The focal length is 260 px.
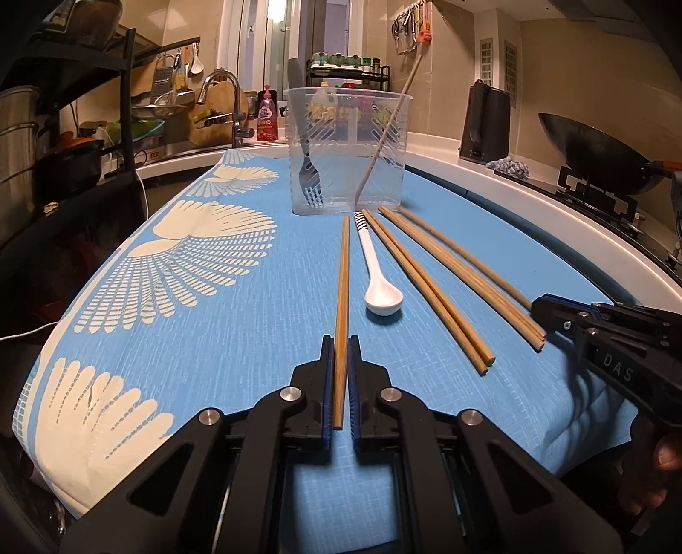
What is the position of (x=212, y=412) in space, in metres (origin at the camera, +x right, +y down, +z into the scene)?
(-0.038, 0.040, 0.063)

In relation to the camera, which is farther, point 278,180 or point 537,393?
point 278,180

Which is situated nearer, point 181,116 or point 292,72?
point 292,72

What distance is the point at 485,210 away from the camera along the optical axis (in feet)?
1.225

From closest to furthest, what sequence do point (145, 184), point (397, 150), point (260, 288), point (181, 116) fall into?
point (260, 288)
point (397, 150)
point (145, 184)
point (181, 116)

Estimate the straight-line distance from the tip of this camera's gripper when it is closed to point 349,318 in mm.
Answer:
26

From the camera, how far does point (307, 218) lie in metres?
0.298

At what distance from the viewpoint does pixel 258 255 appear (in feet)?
0.715

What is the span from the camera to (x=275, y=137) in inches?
42.75

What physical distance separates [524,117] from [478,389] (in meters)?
1.145

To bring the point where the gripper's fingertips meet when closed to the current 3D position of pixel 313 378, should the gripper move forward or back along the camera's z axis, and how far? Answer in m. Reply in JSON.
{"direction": "back", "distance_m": 0.042}

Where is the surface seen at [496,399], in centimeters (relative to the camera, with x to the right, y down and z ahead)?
(7.4, 5.8, 9.9)

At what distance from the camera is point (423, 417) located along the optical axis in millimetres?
65

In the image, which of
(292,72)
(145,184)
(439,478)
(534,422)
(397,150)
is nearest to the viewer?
(439,478)

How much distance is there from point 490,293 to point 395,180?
20.7 centimetres

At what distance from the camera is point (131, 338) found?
11.8 centimetres

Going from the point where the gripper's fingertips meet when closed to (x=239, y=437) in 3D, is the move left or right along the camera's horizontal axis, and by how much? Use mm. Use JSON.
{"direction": "left", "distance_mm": 29}

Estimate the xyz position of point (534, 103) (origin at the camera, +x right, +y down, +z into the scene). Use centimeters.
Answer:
(75.5, -67.7, 63.9)

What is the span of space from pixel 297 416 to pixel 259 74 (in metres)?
1.529

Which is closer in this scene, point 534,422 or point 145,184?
point 534,422

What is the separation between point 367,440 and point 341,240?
7.84 inches

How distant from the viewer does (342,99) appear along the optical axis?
0.810ft

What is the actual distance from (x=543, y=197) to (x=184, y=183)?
2.945 feet

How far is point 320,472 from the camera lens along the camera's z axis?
77 millimetres

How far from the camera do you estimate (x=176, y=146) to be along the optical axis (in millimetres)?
1019

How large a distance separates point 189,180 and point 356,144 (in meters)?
0.636

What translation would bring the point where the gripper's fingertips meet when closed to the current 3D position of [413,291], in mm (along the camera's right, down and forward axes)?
(50, -25, 45)
